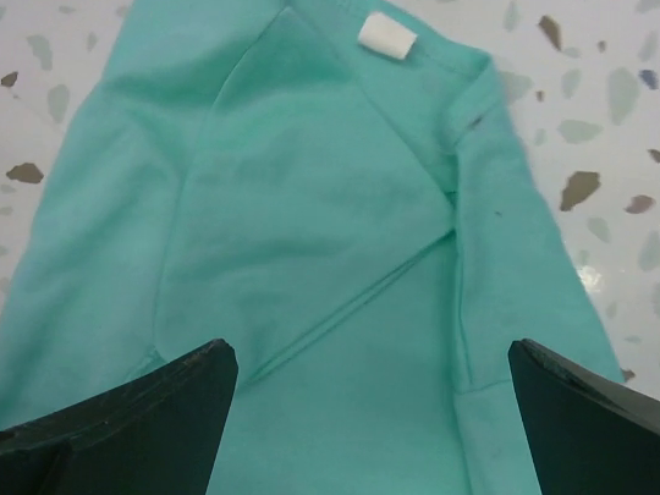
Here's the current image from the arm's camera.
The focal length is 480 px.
How far would my fingertips travel in a straight line to get to the cloth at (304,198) in millimeters?
approx. 123mm
How far does the small white label lie from the point of view of this shot in millimeters?
approx. 235mm
